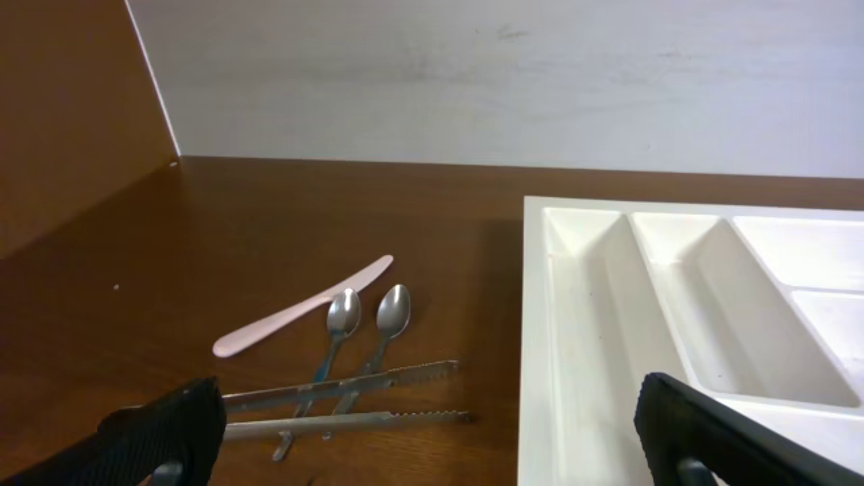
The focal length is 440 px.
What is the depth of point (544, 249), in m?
0.356
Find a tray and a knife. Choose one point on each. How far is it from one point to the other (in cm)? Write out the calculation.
Tray: pixel (699, 292), depth ≈ 37.9 cm
Knife: pixel (235, 342), depth ≈ 34.5 cm
Offset across the image ≈ 39.0 cm
Depth offset = 37.9 − 34.5 = 3.4 cm
Distance = √(offset across the image² + depth offset²) = √(39.0² + 3.4²) = 39.1 cm
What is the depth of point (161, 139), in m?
0.670
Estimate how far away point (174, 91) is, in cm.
64.5
